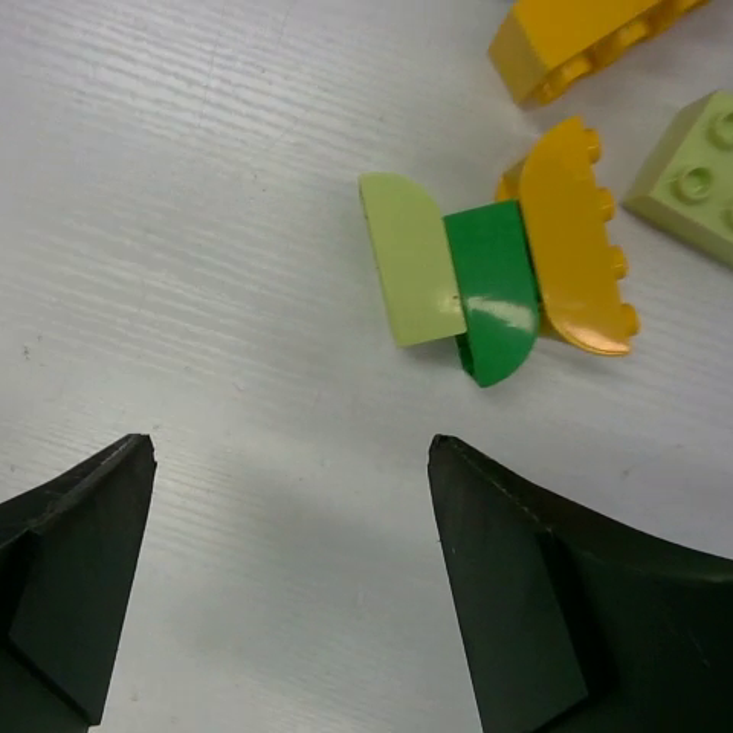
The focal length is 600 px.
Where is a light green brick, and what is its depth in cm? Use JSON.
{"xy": [709, 184], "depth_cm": 15.6}
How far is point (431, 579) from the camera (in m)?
0.203
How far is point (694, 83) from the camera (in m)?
0.172
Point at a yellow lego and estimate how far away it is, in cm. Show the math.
Location: (565, 209)
Endpoints: (540, 139), (592, 351)
Size in pixels = sqrt((592 - 540)^2 + (351 - 139)^2) = 218 px
Real size: about 5.6 cm
Depth = focal length * real size / size in pixels = 600 * 5.6 / 218 = 15.4 cm
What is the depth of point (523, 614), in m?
0.089
